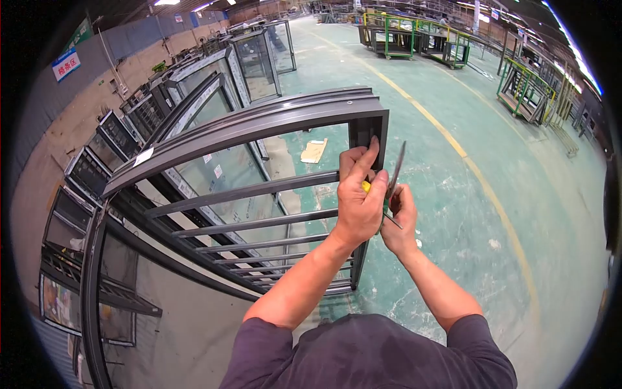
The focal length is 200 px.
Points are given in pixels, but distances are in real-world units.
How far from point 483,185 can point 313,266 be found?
7.393 feet

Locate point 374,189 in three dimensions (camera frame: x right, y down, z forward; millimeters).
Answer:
(87, -20, 281)

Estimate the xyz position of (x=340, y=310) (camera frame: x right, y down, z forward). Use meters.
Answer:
(0.182, 0.762, 1.267)

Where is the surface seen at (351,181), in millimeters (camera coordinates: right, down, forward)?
(51, -31, 278)

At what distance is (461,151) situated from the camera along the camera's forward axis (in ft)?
6.045

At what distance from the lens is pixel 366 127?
28.1cm

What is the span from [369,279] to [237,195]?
4.246 ft

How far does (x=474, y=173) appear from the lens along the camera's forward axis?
168.7 centimetres

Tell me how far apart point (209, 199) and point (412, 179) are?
6.100ft

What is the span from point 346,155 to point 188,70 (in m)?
1.482

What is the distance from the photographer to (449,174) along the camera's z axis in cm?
176.5

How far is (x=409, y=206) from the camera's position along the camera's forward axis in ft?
1.104

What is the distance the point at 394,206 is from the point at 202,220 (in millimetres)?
593

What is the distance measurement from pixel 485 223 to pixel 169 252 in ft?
7.583

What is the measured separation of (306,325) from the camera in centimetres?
123.0

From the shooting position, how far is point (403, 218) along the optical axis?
0.336 metres

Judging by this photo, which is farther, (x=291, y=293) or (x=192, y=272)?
(x=192, y=272)

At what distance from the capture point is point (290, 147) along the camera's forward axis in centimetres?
224.3

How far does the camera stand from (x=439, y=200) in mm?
1602
